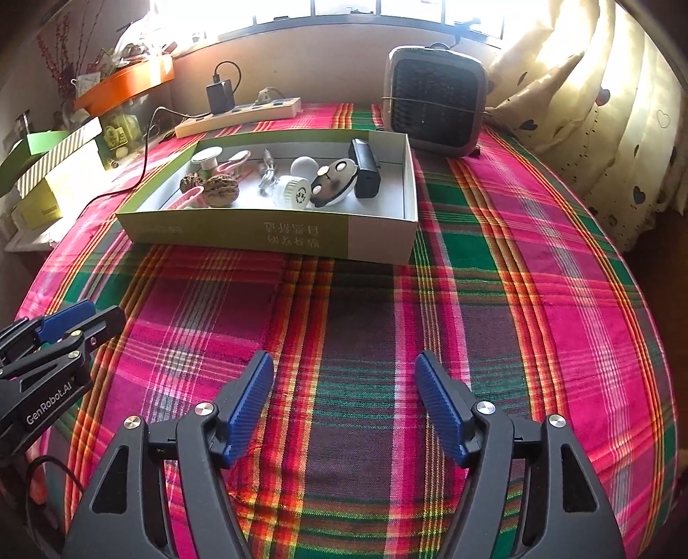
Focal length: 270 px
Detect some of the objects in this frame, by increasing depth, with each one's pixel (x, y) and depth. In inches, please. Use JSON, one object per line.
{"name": "white plastic cap", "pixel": [290, 191], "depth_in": 6.9}
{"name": "brown spotted oval object", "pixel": [221, 190], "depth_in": 7.5}
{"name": "black rectangular object", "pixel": [368, 182], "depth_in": 7.7}
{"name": "brown spotted oval object", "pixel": [189, 181], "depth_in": 8.0}
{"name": "white ball", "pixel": [305, 167], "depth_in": 8.2}
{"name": "white plastic cap", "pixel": [207, 158], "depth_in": 8.3}
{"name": "gray electric heater", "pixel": [436, 97], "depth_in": 8.6}
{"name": "black power adapter", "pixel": [219, 94], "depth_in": 14.0}
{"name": "power strip", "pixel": [283, 109], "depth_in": 14.7}

